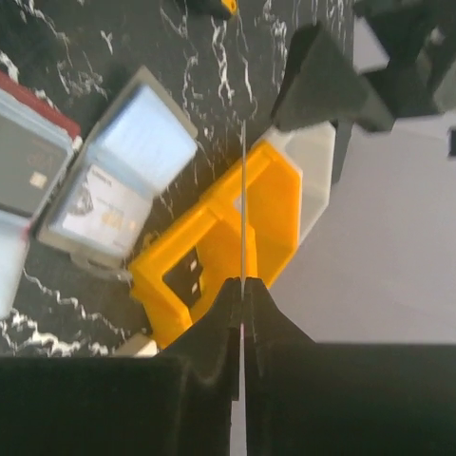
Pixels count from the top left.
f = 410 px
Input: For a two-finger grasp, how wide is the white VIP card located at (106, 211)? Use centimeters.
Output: Width-wise, the white VIP card located at (106, 211) comes in at 5.5 cm.
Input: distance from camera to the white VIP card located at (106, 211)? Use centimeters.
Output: The range from the camera to the white VIP card located at (106, 211) is 34.6 cm.
